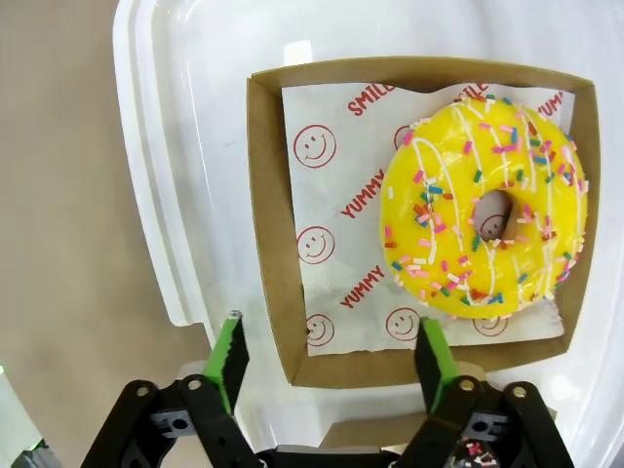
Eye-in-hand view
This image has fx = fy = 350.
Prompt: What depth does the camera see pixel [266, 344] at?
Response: 18.0cm.

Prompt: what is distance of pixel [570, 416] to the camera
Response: 18.8cm.

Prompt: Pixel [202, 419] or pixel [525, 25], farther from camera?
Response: Pixel [525, 25].

